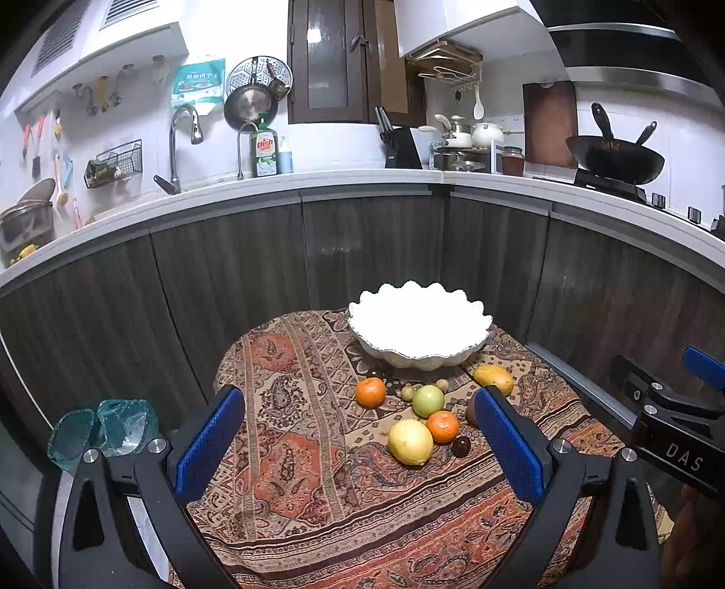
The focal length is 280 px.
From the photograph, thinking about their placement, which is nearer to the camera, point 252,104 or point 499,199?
point 499,199

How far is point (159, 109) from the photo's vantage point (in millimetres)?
705

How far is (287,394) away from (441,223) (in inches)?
27.46

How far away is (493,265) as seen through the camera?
2.220 feet

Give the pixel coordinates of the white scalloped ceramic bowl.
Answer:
(419, 352)

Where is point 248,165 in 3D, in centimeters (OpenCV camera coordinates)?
(-45.6, -58.3, 96.9)

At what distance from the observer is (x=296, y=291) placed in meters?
0.750

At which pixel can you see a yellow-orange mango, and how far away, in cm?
(495,378), 40.2 cm

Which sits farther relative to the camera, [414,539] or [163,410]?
[163,410]

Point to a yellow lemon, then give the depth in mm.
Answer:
(410,441), 299 mm

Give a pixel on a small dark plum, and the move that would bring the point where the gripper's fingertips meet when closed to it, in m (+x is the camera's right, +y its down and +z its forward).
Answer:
[461,447], offset (0.132, 0.147, 0.181)

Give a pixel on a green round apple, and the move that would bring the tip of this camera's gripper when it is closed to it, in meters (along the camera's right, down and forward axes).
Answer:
(427, 401), offset (0.098, 0.099, 0.243)

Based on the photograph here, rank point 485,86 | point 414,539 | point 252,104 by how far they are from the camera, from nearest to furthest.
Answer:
point 414,539
point 252,104
point 485,86

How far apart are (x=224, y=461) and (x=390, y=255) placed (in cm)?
69.0

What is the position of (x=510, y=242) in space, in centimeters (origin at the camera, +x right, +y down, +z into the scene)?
(37.4, -16.1, 60.4)

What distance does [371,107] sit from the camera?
1.135 meters

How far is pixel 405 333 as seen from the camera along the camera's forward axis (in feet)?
1.896

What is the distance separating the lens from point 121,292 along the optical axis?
534mm

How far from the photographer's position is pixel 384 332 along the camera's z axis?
577 millimetres

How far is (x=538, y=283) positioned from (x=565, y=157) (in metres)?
0.686

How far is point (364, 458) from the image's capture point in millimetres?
324

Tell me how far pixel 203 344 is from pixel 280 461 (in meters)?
0.521
